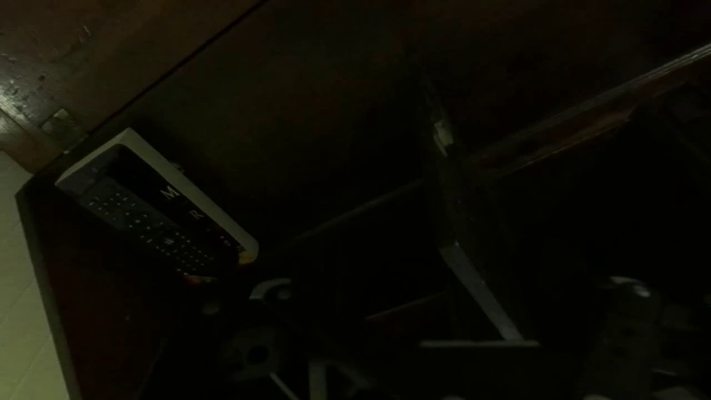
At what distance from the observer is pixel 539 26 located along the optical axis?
330mm

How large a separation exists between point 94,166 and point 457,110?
35.2 cm

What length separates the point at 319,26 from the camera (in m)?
0.333

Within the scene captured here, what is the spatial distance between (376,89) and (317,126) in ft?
0.230

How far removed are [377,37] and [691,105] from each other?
0.260 m

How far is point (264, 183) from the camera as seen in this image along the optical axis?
1.471 feet

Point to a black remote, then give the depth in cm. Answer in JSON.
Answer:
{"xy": [150, 222], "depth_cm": 41.4}

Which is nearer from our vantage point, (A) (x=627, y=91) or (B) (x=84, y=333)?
(A) (x=627, y=91)

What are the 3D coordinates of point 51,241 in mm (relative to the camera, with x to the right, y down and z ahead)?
(-329, 41, 438)

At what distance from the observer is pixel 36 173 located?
1.457ft

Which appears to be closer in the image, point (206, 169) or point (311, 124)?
point (311, 124)

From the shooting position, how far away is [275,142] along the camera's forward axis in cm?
41.2

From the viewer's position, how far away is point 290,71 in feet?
1.180

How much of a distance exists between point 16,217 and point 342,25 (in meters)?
0.811

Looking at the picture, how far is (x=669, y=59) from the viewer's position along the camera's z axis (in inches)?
13.53

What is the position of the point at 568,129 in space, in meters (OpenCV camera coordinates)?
(0.199, -0.070, 0.385)

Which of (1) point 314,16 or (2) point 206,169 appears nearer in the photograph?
(1) point 314,16

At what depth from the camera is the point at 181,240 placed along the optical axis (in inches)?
17.00
